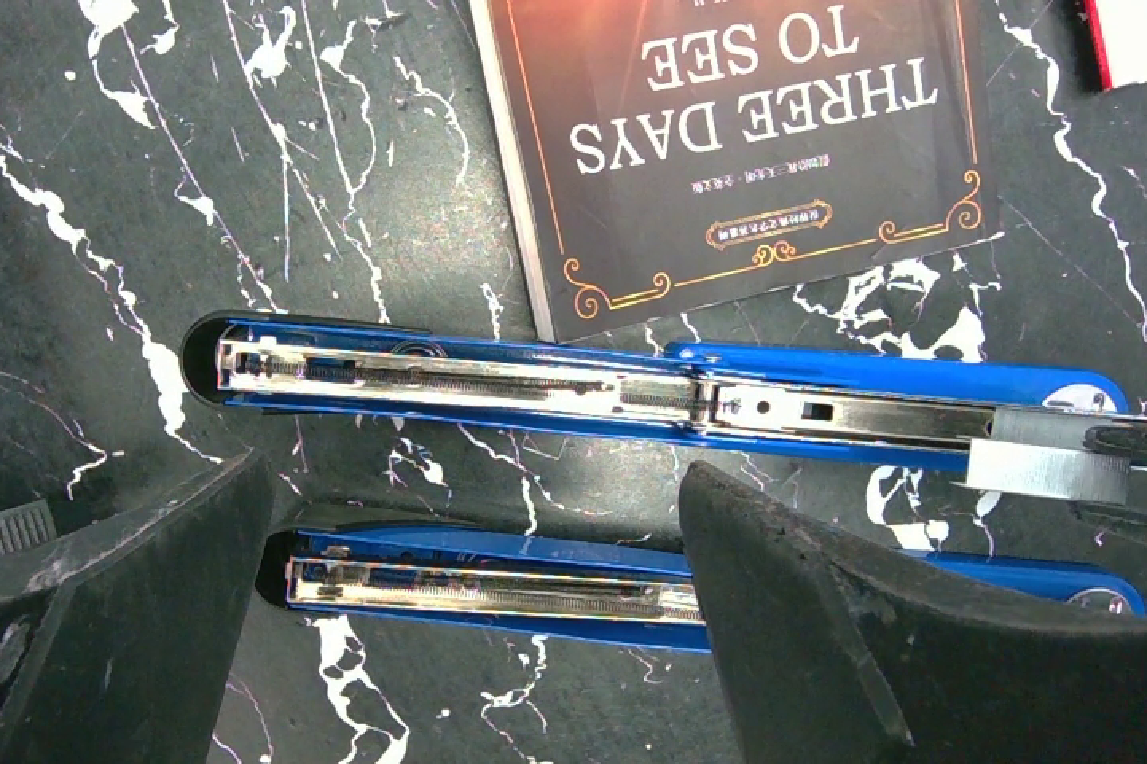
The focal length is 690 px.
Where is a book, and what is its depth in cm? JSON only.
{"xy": [744, 150], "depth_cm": 19.6}
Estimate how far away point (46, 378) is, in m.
0.204
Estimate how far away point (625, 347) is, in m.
0.214
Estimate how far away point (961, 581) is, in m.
0.083
